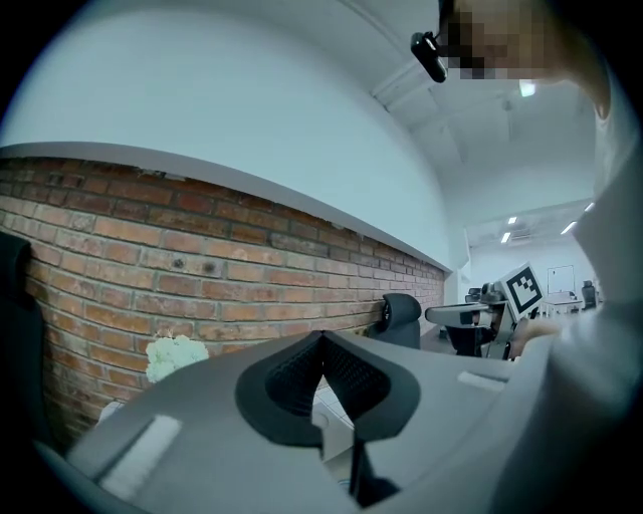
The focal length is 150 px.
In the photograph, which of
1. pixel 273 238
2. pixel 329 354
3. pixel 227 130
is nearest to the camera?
pixel 329 354

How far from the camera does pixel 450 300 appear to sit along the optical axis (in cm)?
166.8

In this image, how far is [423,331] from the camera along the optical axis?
114.8 centimetres

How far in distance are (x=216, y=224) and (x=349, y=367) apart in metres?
0.459

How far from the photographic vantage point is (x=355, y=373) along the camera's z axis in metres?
0.069

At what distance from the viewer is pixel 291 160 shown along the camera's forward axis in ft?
1.255

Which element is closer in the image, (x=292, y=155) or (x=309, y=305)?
(x=292, y=155)

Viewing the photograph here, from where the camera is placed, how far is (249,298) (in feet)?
1.346

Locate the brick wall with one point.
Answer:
[120, 251]

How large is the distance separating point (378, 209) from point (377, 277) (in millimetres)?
361

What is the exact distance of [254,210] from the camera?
0.445 metres

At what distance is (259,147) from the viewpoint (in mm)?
329

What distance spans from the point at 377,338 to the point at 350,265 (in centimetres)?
34.3

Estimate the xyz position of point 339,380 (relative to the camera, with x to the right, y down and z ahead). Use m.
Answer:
(0.012, 0.080, 0.080)

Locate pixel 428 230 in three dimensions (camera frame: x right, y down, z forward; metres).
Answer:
(0.861, -0.207, 1.061)

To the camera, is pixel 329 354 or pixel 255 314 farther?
pixel 255 314

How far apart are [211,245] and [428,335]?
162.6 centimetres

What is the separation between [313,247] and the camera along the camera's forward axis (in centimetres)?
56.3
